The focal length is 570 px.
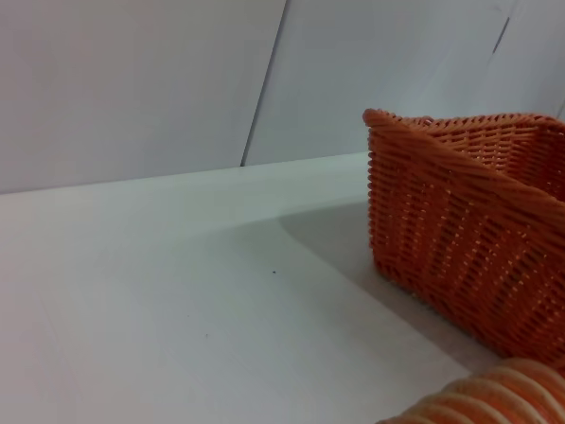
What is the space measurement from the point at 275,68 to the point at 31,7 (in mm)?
208

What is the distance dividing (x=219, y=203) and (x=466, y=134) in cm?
21.4

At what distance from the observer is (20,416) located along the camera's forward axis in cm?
24.2

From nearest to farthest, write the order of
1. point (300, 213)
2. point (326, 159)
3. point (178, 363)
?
1. point (178, 363)
2. point (300, 213)
3. point (326, 159)

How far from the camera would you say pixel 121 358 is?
285 millimetres

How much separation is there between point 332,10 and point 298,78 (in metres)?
0.06

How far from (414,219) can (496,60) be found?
0.45 m

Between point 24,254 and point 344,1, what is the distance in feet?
1.08

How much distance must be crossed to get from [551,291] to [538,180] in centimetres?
27.8

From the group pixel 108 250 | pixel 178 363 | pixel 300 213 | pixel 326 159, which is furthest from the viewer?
pixel 326 159

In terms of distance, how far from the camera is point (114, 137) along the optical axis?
1.350 feet

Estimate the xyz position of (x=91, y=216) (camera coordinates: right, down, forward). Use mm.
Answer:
(-129, 3, 388)

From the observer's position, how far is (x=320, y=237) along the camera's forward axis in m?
0.46

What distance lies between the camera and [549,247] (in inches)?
12.08

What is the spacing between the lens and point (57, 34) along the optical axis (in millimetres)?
345

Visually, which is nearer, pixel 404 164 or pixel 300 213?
pixel 404 164

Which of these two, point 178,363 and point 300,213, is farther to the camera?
point 300,213

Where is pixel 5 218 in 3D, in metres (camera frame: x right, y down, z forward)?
(-0.173, 0.004, 0.359)

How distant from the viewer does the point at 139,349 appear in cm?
29.4

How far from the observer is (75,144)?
393 millimetres

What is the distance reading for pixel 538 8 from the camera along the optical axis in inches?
29.15

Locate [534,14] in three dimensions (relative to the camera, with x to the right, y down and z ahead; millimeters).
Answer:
(317, -249, 740)
